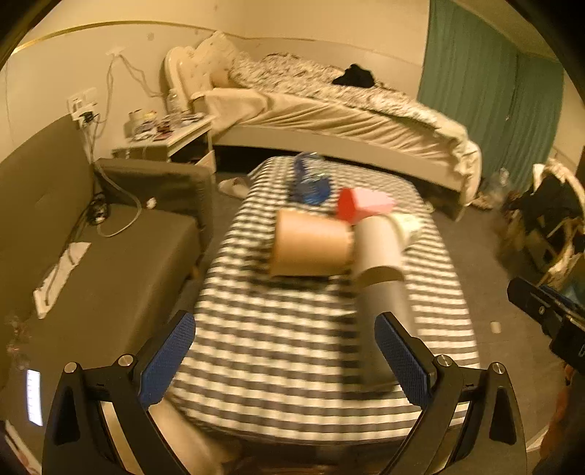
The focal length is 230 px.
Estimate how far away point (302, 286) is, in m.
0.29
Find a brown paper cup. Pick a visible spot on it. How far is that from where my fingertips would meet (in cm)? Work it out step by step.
Where the fingertips would meet: pixel (283, 308), depth: about 13.1 cm
Brown paper cup: pixel (311, 244), depth: about 24.6 cm
Forward = object depth - fingertip depth = 24.6 - 13.1 = 11.5 cm
Right of the fingertips: about 3.0 cm
Down from the fingertips: about -4.1 cm
Total distance = sqrt(forward^2 + right^2 + down^2) = sqrt(11.5^2 + 3.0^2 + (-4.1)^2) = 12.6 cm
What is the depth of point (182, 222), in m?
0.67
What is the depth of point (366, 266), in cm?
24.6
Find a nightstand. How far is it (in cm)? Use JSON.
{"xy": [147, 149], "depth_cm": 77.0}
